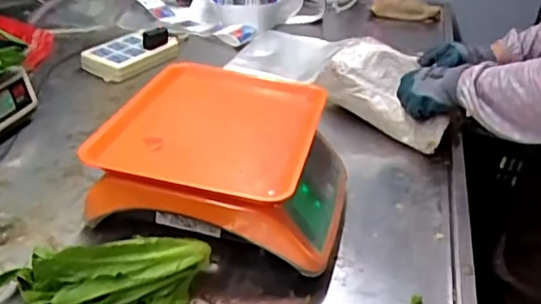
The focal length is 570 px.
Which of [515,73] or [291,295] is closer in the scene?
[291,295]

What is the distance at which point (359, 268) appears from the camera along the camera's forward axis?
0.672m

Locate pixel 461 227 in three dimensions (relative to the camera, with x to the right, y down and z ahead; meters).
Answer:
(0.244, 0.097, 0.731)

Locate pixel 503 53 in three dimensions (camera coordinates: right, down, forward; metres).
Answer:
(0.415, -0.175, 1.016)

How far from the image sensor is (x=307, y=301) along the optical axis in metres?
0.629

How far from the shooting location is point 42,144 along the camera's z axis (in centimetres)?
82.9

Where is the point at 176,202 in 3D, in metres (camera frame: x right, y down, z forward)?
(-0.103, 0.055, 0.623)

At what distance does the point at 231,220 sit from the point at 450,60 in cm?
56.4

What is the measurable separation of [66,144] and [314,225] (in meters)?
0.398

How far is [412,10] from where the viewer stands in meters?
1.397

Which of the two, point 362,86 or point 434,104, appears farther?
point 362,86

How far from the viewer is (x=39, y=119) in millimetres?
873

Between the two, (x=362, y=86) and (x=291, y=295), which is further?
(x=362, y=86)

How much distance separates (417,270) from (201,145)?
29.6cm

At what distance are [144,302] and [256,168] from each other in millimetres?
179

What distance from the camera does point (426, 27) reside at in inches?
55.64

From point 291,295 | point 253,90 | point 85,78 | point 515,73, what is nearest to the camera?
point 291,295

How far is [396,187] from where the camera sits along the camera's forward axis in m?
0.815

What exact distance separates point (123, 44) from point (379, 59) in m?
0.474

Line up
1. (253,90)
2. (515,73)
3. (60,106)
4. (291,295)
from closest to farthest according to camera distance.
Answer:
(291,295), (515,73), (253,90), (60,106)

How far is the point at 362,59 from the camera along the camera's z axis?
0.929m

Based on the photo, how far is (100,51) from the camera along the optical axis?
1.021m

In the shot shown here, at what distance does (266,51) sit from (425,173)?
1.385ft
